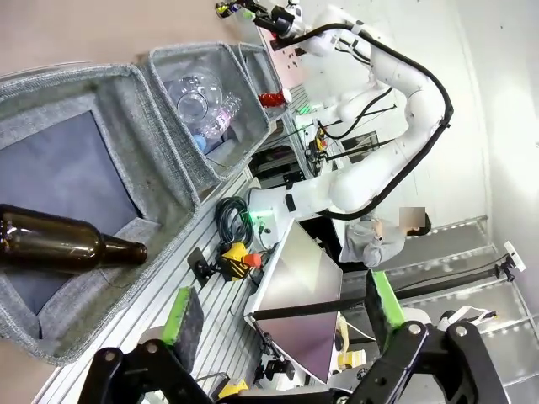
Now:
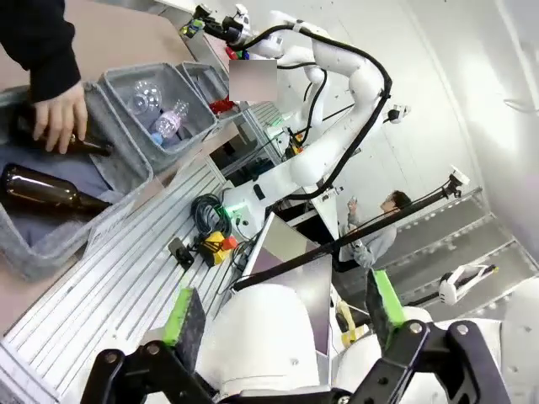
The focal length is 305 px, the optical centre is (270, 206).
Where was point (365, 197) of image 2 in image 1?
hidden
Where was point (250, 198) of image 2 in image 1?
[279, 207]
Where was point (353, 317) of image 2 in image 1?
[349, 335]
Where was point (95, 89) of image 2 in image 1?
[135, 76]
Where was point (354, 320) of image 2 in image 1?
[349, 337]
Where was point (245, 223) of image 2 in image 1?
[267, 231]
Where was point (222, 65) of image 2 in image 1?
[263, 41]
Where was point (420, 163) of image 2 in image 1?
[435, 179]
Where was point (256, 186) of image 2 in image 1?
[288, 196]
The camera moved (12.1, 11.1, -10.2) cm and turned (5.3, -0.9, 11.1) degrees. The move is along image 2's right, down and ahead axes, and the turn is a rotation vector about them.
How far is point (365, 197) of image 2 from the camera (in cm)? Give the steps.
In image 1: hidden, so can't triangulate
Estimated depth ≈ 360.6 cm
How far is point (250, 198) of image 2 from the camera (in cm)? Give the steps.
In image 1: (279, 207)
Lens distortion: small
Corrected for the turn = (279, 207) rotated by (-5.3, 0.9, -11.1) degrees = (287, 233)
Shift in x = 287 - 250 = 37 px
Pixels from centre = 287 - 270 = 17 px
Depth = (focal length * move right - pixels from centre * move ahead) / shift = (305 * 12.1 - 17 * (-10.2)) / 37 = (3690.5 - (-173.4)) / 37 = 3863.9 / 37 = 104.4 cm
